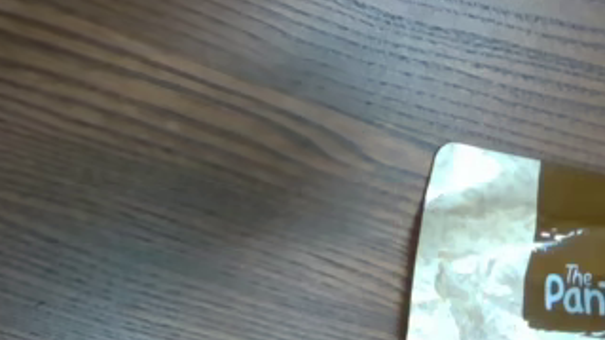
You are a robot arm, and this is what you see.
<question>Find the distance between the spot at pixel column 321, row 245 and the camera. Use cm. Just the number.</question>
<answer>24.3</answer>
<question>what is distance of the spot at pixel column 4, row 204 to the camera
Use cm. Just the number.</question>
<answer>23.0</answer>
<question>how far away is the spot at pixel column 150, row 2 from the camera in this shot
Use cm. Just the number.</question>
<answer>21.7</answer>
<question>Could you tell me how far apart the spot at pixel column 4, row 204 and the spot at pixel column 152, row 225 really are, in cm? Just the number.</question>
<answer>5.1</answer>
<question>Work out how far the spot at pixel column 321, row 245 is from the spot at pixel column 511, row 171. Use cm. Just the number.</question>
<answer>8.1</answer>
